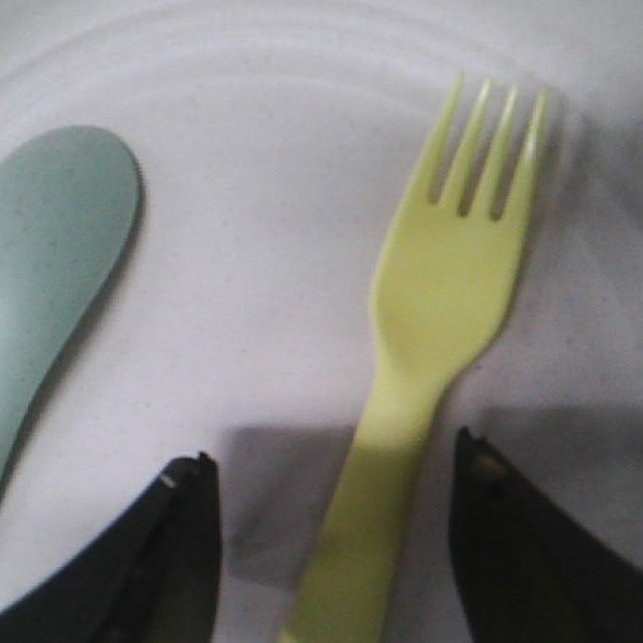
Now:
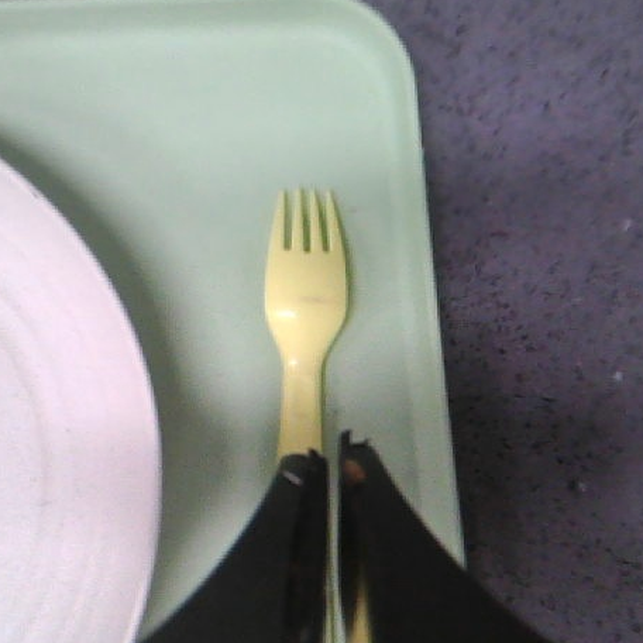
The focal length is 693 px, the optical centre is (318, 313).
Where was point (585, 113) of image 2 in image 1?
out of view
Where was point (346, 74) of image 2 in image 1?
out of view
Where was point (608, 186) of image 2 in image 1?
out of view
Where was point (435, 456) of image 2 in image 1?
out of view
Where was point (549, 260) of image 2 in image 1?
out of view
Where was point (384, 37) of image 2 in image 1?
out of view
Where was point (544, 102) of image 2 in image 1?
out of view
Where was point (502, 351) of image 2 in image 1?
out of view
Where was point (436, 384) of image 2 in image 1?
out of view
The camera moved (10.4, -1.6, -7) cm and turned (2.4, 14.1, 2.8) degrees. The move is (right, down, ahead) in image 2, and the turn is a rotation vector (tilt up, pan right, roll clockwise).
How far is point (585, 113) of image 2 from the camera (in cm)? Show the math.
Match in image 1: out of view, so can't triangulate
Estimated depth ≈ 24.5 cm
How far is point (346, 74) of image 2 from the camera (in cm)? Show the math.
Match in image 1: out of view, so can't triangulate
Estimated depth ≈ 23.7 cm
